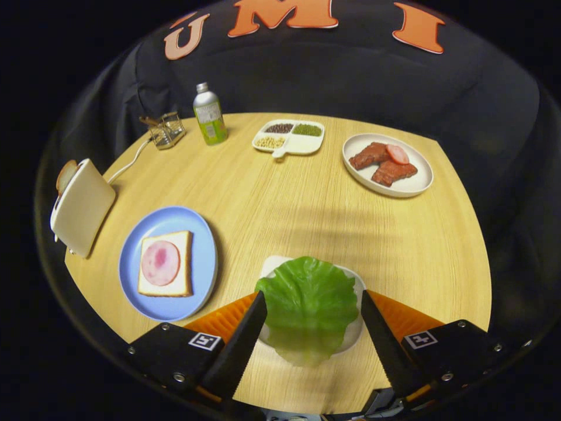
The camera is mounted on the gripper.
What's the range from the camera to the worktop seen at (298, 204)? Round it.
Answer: roughly 32cm
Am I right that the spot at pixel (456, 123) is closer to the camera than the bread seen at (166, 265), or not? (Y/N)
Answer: N
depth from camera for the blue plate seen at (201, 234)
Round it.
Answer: roughly 29cm
